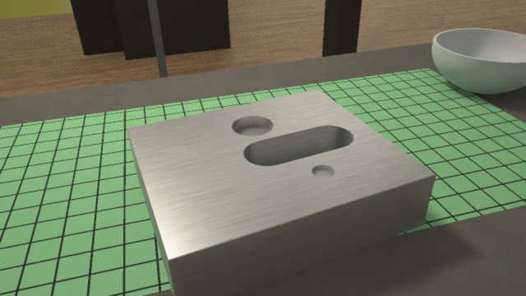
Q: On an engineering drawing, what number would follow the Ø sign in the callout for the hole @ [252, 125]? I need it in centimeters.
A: 3.8
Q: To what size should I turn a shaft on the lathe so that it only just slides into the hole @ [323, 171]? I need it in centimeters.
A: 1.7
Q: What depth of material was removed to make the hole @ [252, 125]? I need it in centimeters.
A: 1.0
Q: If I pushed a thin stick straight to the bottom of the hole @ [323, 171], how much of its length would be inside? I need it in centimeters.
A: 0.3
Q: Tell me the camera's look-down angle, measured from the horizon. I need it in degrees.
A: 32
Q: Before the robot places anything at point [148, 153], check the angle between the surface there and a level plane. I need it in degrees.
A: 0
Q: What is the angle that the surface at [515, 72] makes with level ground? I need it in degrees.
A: 82
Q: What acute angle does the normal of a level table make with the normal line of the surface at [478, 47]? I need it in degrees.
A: 67
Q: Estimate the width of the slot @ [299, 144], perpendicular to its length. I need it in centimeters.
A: 4.0
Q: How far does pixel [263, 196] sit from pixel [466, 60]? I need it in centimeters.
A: 35.5
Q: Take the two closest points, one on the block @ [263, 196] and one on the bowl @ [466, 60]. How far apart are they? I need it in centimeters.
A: 19.7
